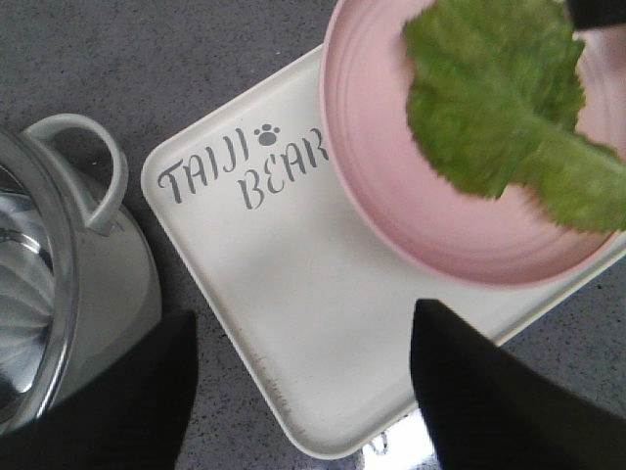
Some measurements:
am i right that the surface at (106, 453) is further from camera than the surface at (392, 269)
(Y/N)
N
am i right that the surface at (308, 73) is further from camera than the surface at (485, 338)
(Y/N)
Y
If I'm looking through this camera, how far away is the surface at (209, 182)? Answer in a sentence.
The surface at (209, 182) sits 15.3 in from the camera.
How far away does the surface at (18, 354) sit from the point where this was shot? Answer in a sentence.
The surface at (18, 354) is at a depth of 13.4 in.
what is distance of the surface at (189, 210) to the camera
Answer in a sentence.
From the lens, the surface at (189, 210) is about 15.1 in away.
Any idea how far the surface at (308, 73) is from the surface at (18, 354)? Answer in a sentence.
A straight line from the surface at (308, 73) to the surface at (18, 354) would be 12.0 in long.
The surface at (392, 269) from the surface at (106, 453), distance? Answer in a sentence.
The distance of the surface at (392, 269) from the surface at (106, 453) is about 12.0 in.
